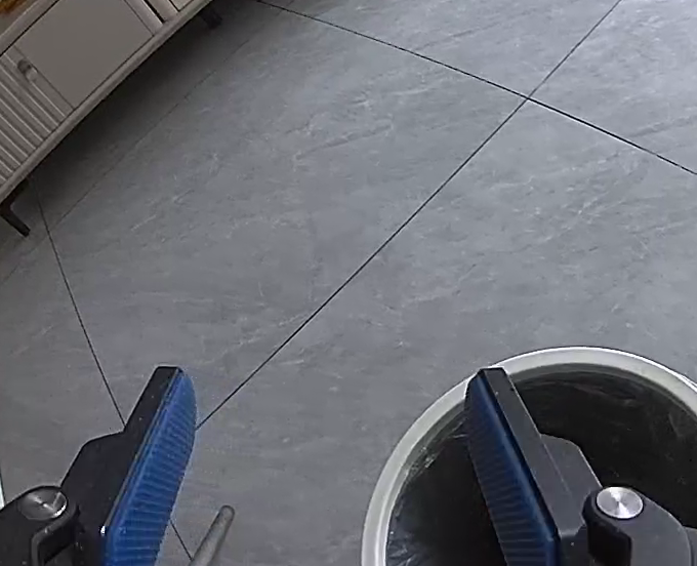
camera to the surface at (682, 243) distance pls
A rough figure will do. Reply in plain English.
From the lens, the surface at (682, 243) is about 27 inches away.
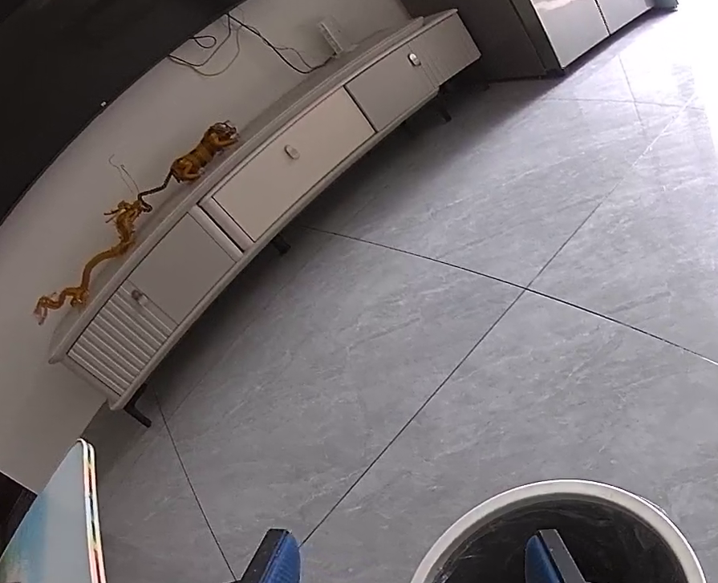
camera to the surface at (418, 380) distance pls
A rough figure will do. Reply in plain English.
From the lens, the surface at (418, 380) is about 36 inches away.
